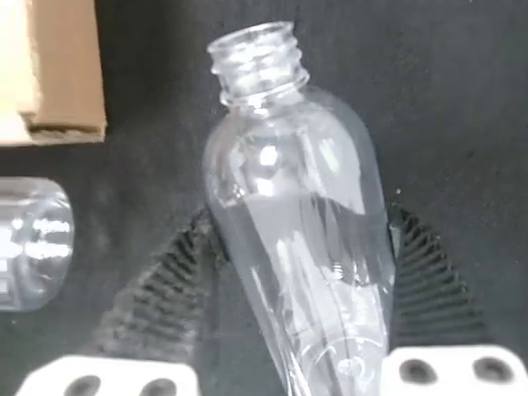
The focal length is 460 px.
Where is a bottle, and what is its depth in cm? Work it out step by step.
Position in the image: (36, 221)
Endpoints: (36, 178), (36, 308)
Span in the image = 308 − 178 = 130 px
True span ≈ 4.4 cm
Distance from the camera = focal length × true span ÷ span in the image = 460 × 4.4 ÷ 130 = 15.6 cm
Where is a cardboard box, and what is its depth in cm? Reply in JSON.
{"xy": [50, 60], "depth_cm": 12.3}
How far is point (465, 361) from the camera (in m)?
0.078
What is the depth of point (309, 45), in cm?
16.8
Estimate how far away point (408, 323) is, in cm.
8.9
